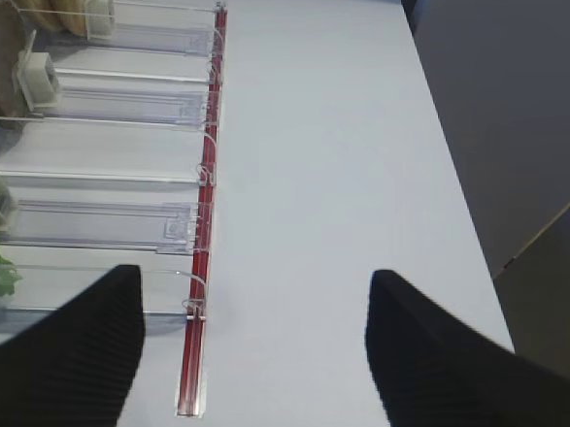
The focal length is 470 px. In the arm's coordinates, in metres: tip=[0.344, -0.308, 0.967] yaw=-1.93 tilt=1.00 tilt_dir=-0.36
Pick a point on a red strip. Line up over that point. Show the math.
Red strip: pixel (203, 219)
Where the gripper would land: (256, 422)
Error right in the image ≈ -0.040 m
Error up in the image ≈ 0.132 m
Image right, in the arm's axes = (cos(yaw), sin(yaw)) = (cos(-1.93), sin(-1.93)) = (-0.352, -0.936)
Image up, in the arm's axes = (-sin(yaw), cos(yaw)) = (0.936, -0.352)
Move = error right × image right + error up × image up = -0.040 × (-0.352, -0.936) + 0.132 × (0.936, -0.352) = (0.138, -0.009) m
New position = tip + move = (0.344, -0.308) + (0.138, -0.009) = (0.482, -0.317) m
Distance to move = √(0.138² + (-0.009)²) = 0.138 m
Lined up already (within 0.02 m)? 0.138 ≥ 0.02, so no
